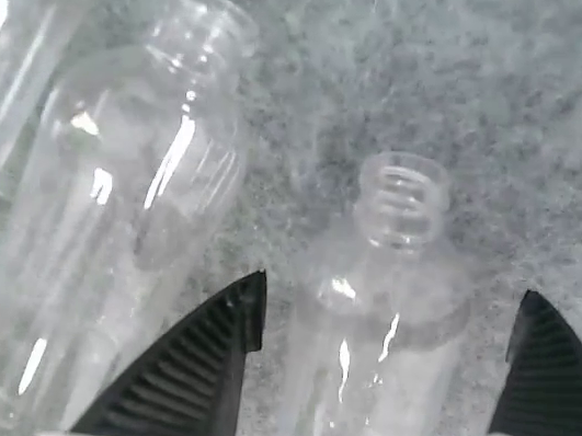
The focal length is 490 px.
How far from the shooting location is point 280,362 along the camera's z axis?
0.540ft

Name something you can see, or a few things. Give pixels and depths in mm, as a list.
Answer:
- capless bottle (399, 213): 133 mm

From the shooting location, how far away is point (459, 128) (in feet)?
0.395

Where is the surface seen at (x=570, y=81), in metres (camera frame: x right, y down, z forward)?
(0.065, -0.032, 0.112)

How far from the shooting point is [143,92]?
12.8 cm

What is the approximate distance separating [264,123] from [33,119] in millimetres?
62

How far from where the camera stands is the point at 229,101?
12.5 centimetres

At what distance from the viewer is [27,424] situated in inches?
7.72

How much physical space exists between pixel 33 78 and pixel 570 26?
0.130 m

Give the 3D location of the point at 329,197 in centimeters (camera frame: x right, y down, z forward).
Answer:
(1.0, -0.6, 13.4)

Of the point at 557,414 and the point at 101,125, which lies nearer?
the point at 557,414

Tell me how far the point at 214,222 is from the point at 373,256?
0.047 metres

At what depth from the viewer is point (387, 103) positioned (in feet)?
0.394

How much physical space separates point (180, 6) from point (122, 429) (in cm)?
9.1

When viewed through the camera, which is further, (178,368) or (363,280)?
(363,280)

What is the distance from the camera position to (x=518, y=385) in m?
0.091

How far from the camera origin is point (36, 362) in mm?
179
